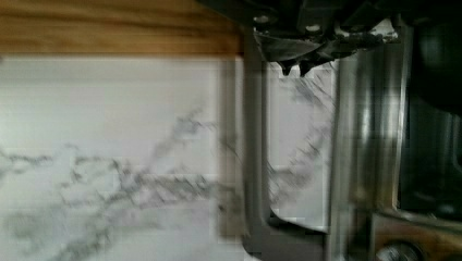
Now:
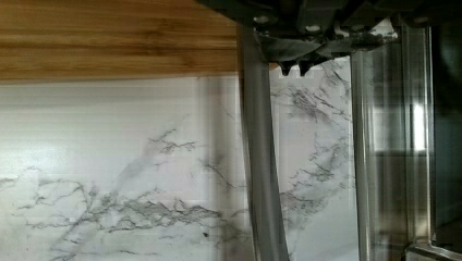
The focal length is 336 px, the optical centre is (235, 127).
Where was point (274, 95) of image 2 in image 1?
[281, 78]
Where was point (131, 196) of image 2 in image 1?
[161, 173]
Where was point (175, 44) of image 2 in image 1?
[213, 25]
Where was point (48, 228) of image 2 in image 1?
[85, 206]
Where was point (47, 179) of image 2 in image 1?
[83, 157]
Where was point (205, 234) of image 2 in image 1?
[221, 208]
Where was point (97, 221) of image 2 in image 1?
[130, 198]
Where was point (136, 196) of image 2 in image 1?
[165, 173]
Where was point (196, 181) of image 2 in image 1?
[215, 159]
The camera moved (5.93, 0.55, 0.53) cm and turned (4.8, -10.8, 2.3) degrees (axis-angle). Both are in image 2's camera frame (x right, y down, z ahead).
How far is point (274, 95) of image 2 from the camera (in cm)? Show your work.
In image 1: (281, 78)
Lens distortion: small
With the camera's turn undone = (281, 78) rotated by (-4.8, 10.8, -2.3) degrees = (346, 102)
Disparity in x = 346 - 274 = 72 px
Pixels from centre = 346 - 235 = 111 px
Depth = (focal length * move right - pixels from centre * move ahead) / disparity = (336 * 5.93 - 111 * 0.53) / 72 = (1992.48 - 58.83) / 72 = 1933.65 / 72 = 26.9 cm
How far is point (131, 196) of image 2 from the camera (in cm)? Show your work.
In image 1: (161, 173)
Lens distortion: small
With the camera's turn undone = (161, 173) rotated by (-4.8, 10.8, -2.3) degrees = (227, 202)
Disparity in x = 227 - 131 = 96 px
Pixels from centre = 227 - 235 = -8 px
Depth = (focal length * move right - pixels from centre * move ahead) / disparity = (336 * 5.93 - (-8) * 0.53) / 96 = (1992.48 - (-4.24)) / 96 = 1996.72 / 96 = 20.8 cm
